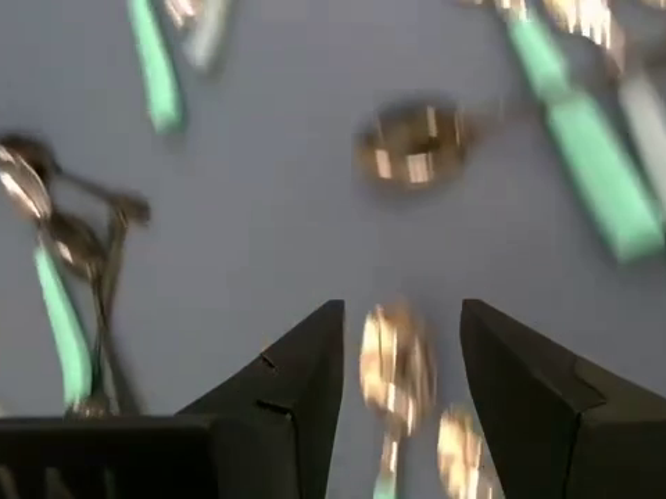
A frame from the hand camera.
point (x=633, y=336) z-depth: 0.165 m
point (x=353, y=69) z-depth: 0.208 m
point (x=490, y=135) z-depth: 0.184 m
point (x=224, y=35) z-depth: 0.236 m
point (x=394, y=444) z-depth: 0.205 m
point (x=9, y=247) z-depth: 0.306 m
